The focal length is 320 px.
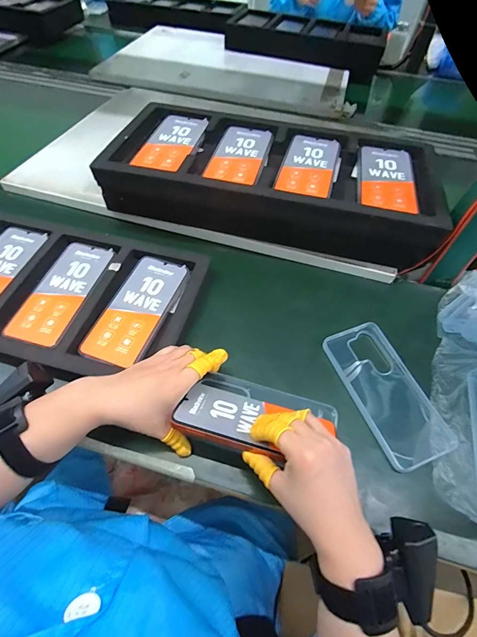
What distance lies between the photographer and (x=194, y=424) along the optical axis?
0.319 m

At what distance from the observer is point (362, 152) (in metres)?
0.514

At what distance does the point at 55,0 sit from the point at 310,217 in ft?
4.407

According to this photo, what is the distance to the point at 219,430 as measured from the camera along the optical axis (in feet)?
1.050

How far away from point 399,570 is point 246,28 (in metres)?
1.353

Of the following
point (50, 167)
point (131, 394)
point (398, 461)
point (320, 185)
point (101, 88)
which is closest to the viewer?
point (131, 394)

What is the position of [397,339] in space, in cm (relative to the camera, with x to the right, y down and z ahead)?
(21.5, 2.9, 43.8)

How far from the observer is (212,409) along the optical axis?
1.131 ft

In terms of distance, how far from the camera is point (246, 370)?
408 millimetres

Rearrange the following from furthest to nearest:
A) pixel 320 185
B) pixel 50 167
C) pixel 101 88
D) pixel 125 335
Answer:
pixel 101 88, pixel 50 167, pixel 320 185, pixel 125 335

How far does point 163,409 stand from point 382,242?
1.187 feet

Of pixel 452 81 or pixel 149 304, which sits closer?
pixel 149 304

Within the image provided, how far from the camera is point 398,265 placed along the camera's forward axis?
0.483 metres

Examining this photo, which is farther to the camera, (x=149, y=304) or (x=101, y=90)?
(x=101, y=90)

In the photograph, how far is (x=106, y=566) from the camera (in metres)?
0.224

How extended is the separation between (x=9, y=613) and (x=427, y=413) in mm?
406

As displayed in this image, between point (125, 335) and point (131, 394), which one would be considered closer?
point (131, 394)

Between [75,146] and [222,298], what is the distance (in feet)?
1.736

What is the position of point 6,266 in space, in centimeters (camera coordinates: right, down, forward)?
(-33.7, -7.5, 47.0)

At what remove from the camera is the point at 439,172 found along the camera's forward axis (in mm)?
770

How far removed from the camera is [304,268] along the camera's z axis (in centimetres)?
50.9

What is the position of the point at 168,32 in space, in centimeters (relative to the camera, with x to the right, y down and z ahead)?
(-24.6, -99.7, 112.9)

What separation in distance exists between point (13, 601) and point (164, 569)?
0.091 m
